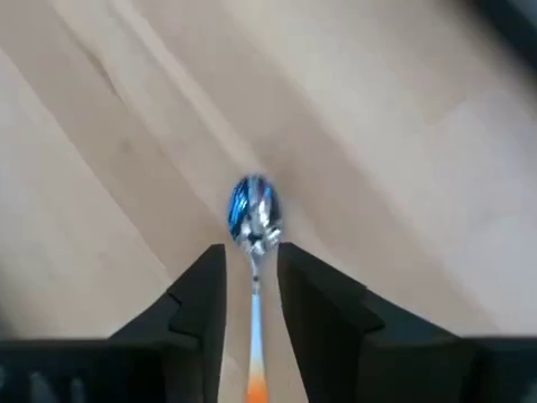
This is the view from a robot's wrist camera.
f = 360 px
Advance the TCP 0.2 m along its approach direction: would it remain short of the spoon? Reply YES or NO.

NO

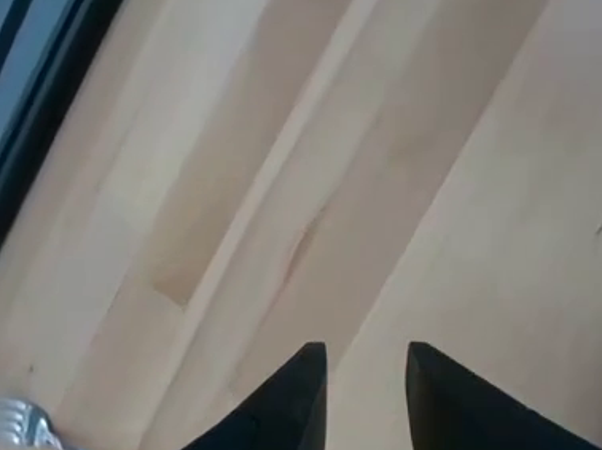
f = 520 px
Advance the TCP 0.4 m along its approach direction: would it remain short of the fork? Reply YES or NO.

NO

